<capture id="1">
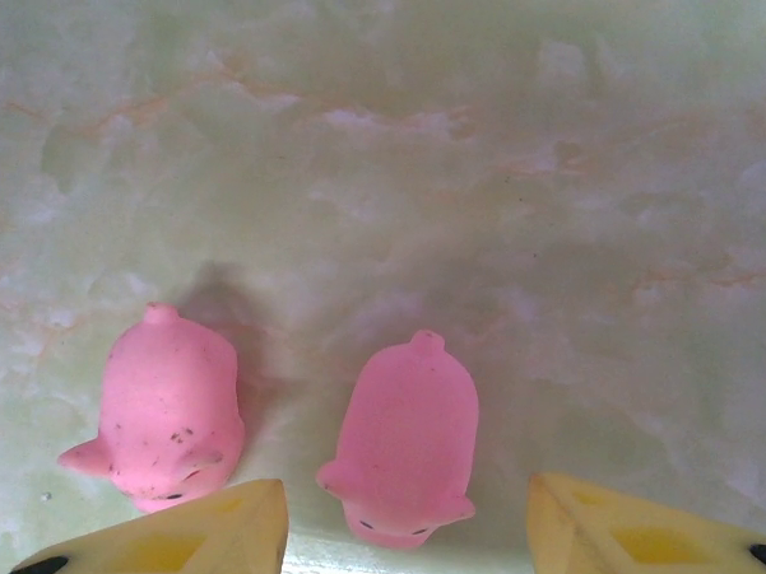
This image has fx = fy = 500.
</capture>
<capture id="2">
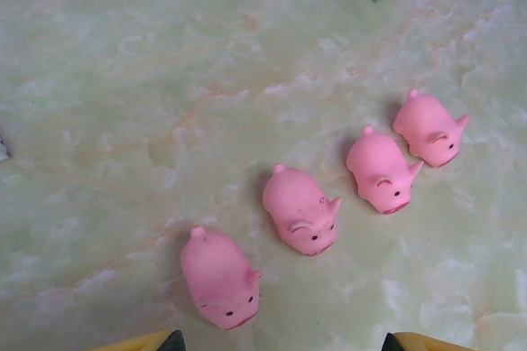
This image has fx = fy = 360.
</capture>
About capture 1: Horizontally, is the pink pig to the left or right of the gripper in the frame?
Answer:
left
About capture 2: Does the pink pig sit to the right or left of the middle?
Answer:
right
